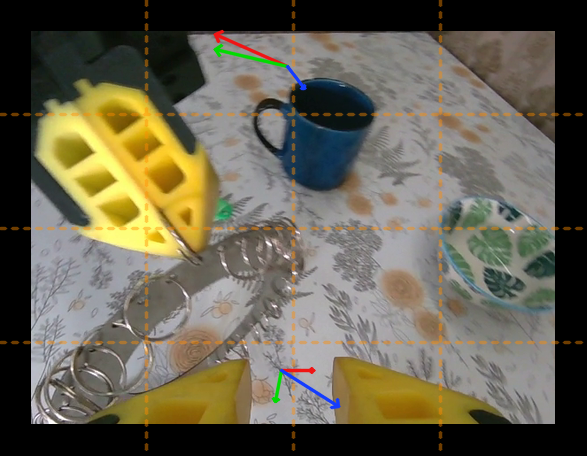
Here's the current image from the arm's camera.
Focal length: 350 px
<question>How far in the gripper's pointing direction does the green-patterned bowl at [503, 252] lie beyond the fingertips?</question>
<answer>9.5 inches</answer>
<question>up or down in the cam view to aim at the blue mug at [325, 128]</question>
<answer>up</answer>
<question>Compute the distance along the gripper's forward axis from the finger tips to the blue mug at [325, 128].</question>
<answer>10.2 inches</answer>
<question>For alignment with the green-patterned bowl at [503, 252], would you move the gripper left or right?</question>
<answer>right</answer>
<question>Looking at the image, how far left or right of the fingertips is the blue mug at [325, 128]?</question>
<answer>right: 1.3 inches</answer>
